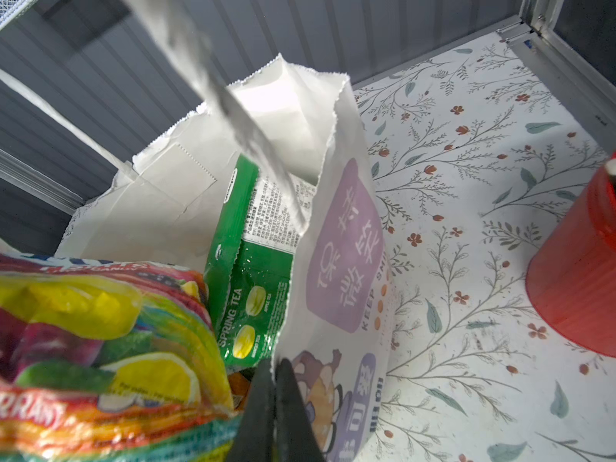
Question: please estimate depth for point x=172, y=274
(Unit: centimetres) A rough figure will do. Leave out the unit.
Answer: 13

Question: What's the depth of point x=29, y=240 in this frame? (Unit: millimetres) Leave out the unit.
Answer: 629

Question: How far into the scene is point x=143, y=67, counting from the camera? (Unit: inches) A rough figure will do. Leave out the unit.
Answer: 19

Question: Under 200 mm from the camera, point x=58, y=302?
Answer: yes

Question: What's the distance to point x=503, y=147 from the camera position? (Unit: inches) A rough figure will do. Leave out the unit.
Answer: 15

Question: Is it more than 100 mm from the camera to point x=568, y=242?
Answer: yes

